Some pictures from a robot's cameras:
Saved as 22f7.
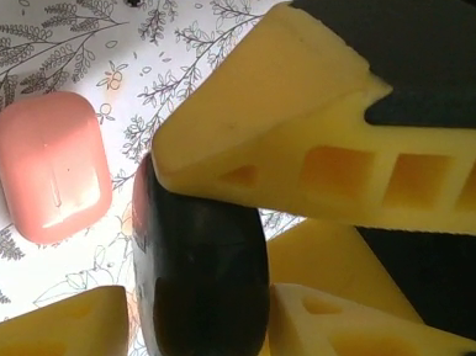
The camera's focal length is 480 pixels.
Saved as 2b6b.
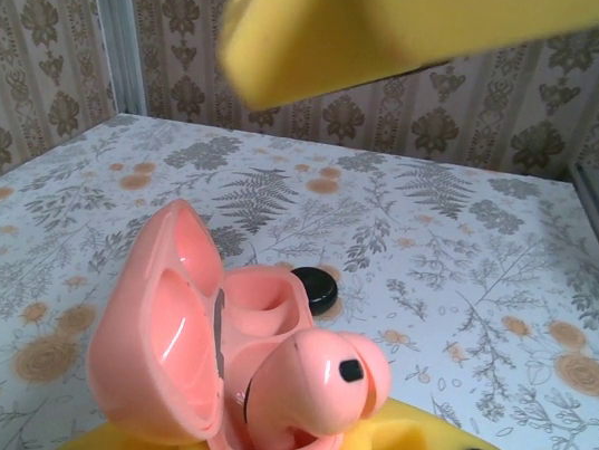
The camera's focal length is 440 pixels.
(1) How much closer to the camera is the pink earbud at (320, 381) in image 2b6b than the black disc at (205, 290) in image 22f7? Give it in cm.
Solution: 2.2
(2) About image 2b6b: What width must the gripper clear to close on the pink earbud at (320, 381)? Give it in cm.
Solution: 1.4
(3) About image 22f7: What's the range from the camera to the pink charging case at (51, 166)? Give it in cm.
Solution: 18.8
